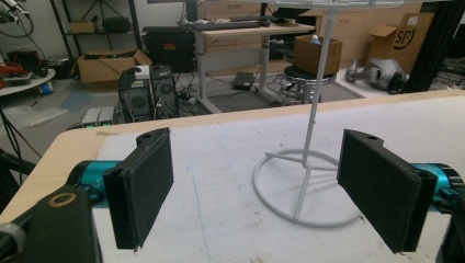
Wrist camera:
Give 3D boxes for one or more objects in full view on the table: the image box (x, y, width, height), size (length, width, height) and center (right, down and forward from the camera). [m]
1. white wire stand: [252, 9, 109, 219], [0.132, 0.117, 0.030], [0.086, 0.053, 0.299] m

